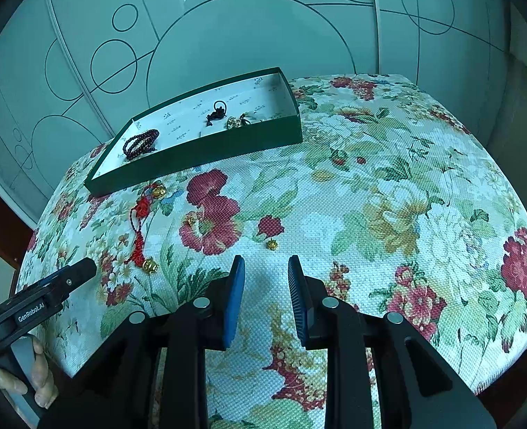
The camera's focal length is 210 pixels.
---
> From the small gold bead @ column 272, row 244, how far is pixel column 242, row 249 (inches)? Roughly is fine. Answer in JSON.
{"result_in": 1}
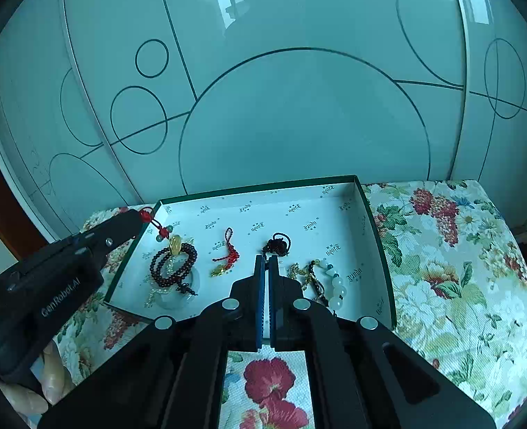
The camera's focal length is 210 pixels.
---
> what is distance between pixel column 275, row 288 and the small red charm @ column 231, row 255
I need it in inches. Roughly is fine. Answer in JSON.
{"result_in": 7}
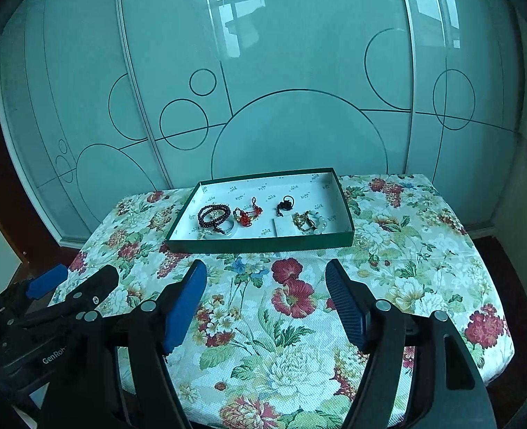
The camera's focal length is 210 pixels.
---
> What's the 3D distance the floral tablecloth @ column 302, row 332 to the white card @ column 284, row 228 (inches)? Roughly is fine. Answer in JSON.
{"result_in": 8}
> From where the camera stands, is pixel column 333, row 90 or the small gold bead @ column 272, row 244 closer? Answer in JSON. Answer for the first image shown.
{"result": "small gold bead @ column 272, row 244"}
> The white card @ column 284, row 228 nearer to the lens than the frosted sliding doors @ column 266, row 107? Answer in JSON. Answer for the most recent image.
{"result": true}
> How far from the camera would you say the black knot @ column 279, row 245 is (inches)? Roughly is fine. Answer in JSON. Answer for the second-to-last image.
{"result_in": 10}
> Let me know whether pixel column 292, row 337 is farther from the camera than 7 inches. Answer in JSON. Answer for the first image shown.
{"result": false}
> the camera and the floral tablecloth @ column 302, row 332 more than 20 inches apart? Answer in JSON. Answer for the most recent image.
{"result": false}
